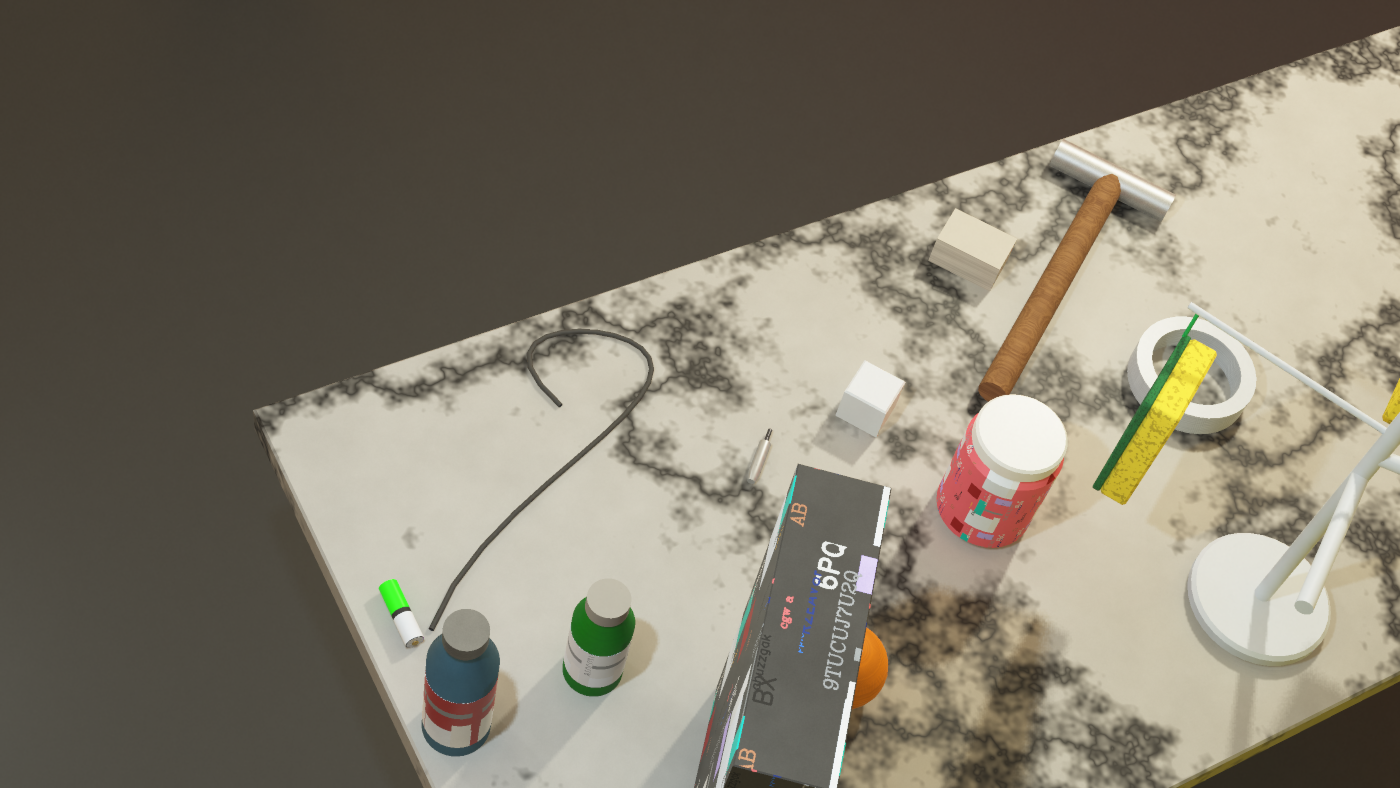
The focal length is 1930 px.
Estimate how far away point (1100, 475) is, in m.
1.372
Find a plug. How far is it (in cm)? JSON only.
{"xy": [759, 458], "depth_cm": 148.7}
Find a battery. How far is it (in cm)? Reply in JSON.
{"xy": [401, 613], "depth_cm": 136.3}
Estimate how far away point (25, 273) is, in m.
2.260
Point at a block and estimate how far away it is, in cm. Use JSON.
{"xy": [972, 249], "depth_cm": 160.9}
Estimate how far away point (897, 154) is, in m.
2.573
